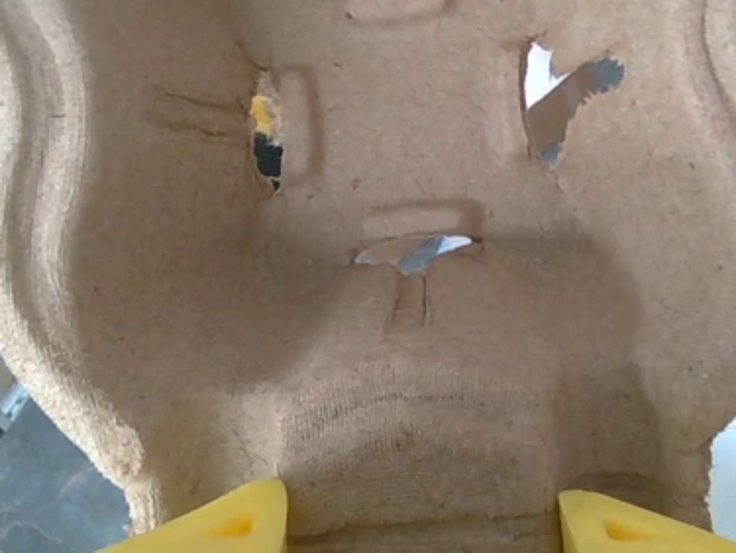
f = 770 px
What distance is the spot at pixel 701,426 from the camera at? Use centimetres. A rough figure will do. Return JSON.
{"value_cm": 9}
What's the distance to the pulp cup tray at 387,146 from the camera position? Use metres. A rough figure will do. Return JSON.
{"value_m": 0.12}
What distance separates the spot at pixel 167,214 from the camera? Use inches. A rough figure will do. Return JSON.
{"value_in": 4}
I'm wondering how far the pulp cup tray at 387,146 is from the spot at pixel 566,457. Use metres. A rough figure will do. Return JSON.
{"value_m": 0.06}
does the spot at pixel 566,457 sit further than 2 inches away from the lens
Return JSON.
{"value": true}
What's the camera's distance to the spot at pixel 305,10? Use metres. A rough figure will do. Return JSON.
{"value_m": 0.12}
